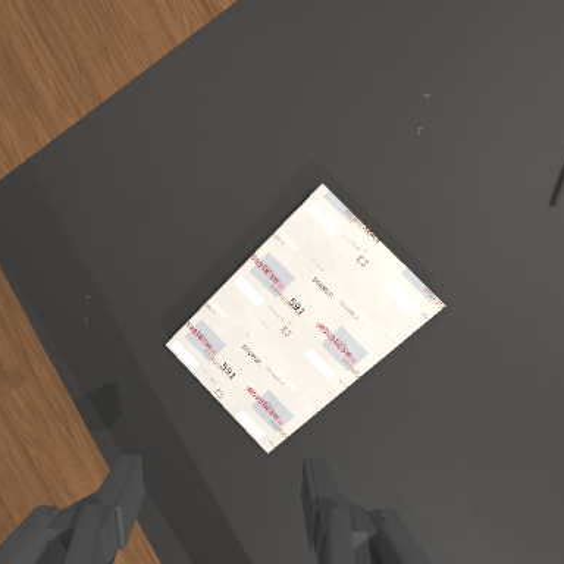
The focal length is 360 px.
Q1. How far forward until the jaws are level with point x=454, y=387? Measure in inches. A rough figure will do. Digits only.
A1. 7

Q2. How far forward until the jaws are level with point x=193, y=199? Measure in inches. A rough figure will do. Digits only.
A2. 11

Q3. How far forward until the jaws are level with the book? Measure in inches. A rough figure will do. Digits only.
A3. 8

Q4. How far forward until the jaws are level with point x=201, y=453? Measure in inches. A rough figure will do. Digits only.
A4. 9

